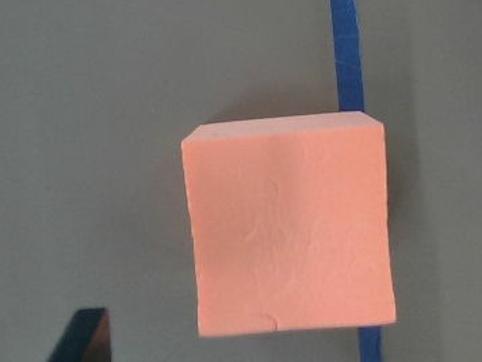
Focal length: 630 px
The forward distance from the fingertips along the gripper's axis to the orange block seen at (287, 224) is 0.026 m.
